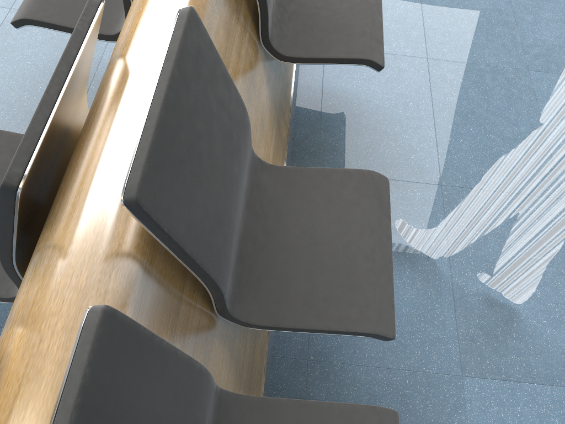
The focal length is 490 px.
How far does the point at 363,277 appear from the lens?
4.08 ft

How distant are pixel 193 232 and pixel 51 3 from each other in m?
1.28

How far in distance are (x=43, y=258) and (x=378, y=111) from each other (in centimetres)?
162

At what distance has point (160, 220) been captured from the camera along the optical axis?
81 centimetres

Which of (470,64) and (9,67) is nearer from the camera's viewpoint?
(9,67)

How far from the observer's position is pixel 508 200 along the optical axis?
1.37m

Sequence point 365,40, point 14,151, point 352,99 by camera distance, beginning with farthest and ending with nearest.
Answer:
1. point 352,99
2. point 365,40
3. point 14,151

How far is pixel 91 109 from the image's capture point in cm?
103

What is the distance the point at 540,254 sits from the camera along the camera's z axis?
145 centimetres

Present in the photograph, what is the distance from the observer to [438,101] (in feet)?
7.15

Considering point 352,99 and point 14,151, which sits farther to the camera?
point 352,99

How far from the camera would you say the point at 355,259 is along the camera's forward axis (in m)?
1.27

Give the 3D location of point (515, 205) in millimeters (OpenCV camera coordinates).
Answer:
(649, -19, 1366)

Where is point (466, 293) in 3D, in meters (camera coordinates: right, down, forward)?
(0.64, 0.28, 1.70)

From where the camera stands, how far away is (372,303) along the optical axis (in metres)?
1.21

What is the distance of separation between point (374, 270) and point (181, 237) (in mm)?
580

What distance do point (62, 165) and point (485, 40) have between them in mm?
2120

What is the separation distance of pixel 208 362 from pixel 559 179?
0.96 meters

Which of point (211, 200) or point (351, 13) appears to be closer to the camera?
point (211, 200)

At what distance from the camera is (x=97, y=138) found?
37.2 inches

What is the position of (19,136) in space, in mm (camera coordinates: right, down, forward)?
(-759, -217, 1412)

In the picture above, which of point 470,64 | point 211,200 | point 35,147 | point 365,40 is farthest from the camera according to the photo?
point 470,64

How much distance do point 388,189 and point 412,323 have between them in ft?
1.62
